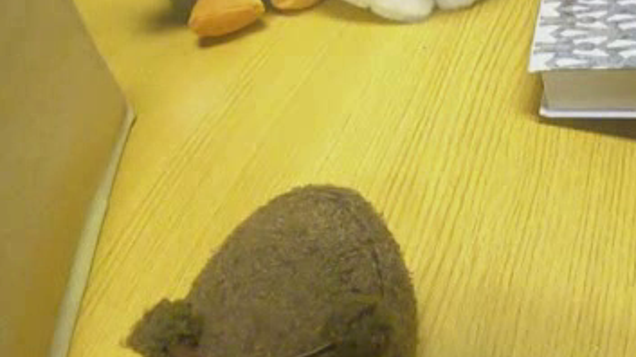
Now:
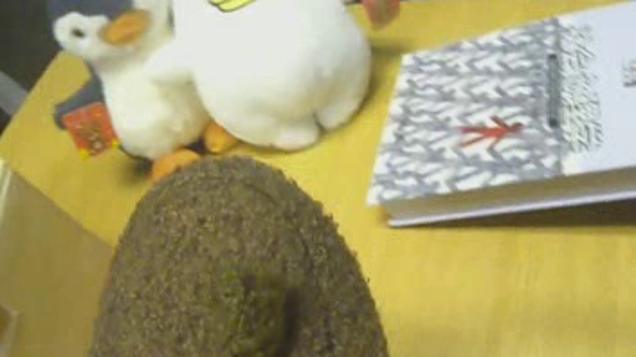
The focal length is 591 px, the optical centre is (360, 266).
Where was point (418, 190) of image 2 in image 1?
[613, 62]
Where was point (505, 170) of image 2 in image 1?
out of view
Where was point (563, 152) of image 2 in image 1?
out of view
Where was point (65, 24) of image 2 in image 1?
out of view
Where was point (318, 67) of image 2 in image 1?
out of view
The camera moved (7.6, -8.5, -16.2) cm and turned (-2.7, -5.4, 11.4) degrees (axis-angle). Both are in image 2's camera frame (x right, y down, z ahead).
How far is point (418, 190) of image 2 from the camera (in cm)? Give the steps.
Same point in image 1: (613, 62)
Lens distortion: too large to triangulate
Depth by eye ≈ 38.8 cm
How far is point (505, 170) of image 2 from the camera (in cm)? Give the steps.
Same point in image 1: out of view, so can't triangulate
Depth by eye ≈ 35.7 cm
